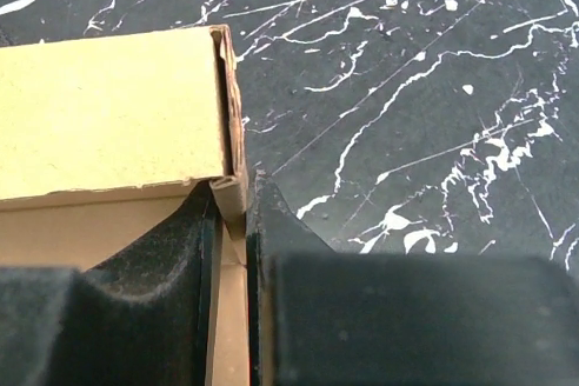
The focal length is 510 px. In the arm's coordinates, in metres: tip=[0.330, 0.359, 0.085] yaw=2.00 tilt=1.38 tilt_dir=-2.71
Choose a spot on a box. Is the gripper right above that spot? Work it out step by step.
Box: at (100, 115)
Where the gripper would land: (235, 182)
Gap right in the picture ≈ -0.017 m
Gap up in the picture ≈ -0.013 m, ignoring height (the point only appears above the landing spot because of the viewpoint)
Picture right, in the arm's axes = (cos(yaw), sin(yaw)) = (cos(2.00), sin(2.00)) = (-0.416, 0.909)
Picture up, in the arm's axes = (-sin(yaw), cos(yaw)) = (-0.909, -0.416)
Move = gap right × picture right + gap up × picture up = -0.017 × (-0.416, 0.909) + (-0.013) × (-0.909, -0.416) = (0.019, -0.010) m
New position = tip + move = (0.330, 0.359) + (0.019, -0.010) = (0.349, 0.349) m
Distance to move = √(0.019² + (-0.010)²) = 0.021 m
Lined up (within 0.02 m)? 0.021 ≥ 0.02, so no
